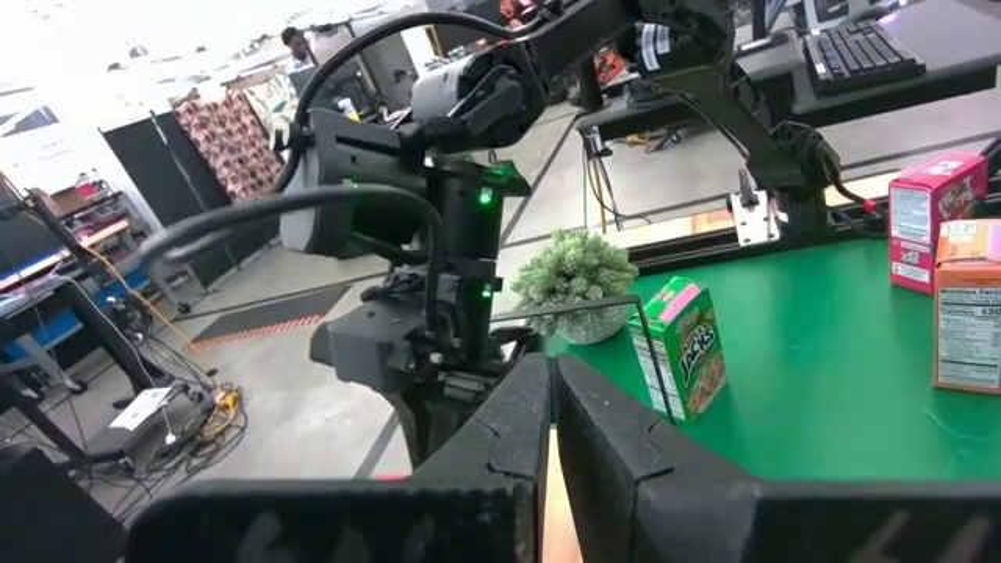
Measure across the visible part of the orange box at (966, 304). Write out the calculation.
True span ≈ 13.5 cm
Opposite edges: (966, 221), (966, 390)
Apparent span = 390 - 221 = 169 px
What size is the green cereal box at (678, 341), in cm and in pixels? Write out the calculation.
True span ≈ 12.9 cm
Opposite edges: (662, 287), (700, 413)
Apparent span = √((700 - 662)² + (413 - 287)²) = 132 px
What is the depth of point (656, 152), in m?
3.786
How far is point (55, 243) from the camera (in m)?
2.653
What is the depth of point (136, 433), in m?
2.737
